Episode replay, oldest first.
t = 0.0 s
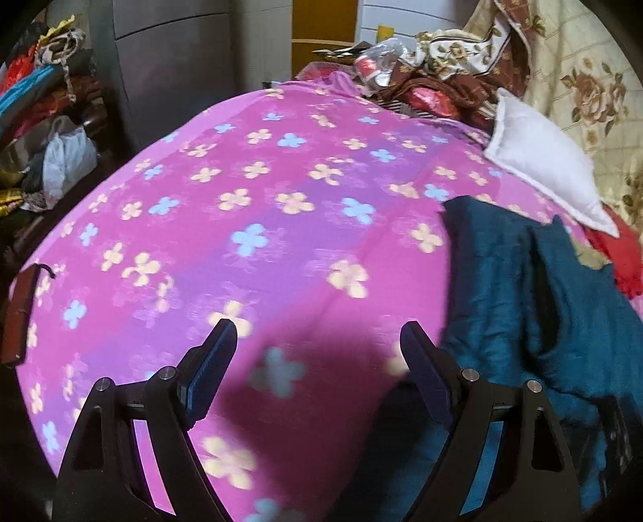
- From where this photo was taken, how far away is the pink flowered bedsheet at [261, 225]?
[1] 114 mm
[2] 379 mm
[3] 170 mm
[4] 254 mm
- 4
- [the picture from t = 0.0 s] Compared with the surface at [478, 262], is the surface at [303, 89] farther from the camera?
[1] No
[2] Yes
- 2
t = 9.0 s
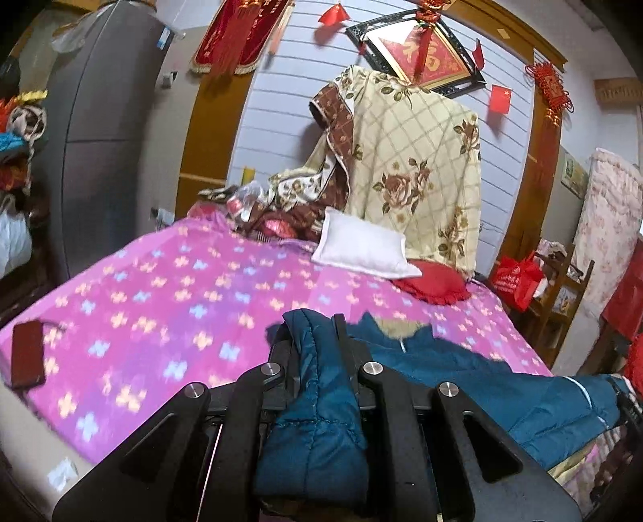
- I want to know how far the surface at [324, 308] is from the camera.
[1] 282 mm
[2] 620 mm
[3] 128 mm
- 2
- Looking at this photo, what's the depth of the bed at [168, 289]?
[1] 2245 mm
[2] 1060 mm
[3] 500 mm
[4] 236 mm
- 3
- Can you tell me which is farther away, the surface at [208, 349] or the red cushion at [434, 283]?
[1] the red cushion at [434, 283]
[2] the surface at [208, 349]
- 1
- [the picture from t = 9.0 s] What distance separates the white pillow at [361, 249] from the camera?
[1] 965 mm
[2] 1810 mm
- 1
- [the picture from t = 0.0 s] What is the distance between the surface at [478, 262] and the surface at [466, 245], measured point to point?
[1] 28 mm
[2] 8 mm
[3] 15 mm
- 1
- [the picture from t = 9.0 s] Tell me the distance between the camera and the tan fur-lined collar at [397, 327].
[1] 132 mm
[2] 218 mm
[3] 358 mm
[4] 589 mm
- 4
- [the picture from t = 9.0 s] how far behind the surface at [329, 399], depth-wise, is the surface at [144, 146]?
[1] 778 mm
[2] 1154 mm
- 2
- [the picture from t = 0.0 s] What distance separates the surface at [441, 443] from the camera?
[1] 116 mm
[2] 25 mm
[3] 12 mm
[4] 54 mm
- 1
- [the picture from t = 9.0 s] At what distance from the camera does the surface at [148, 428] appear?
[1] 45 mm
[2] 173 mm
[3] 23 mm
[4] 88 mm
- 1
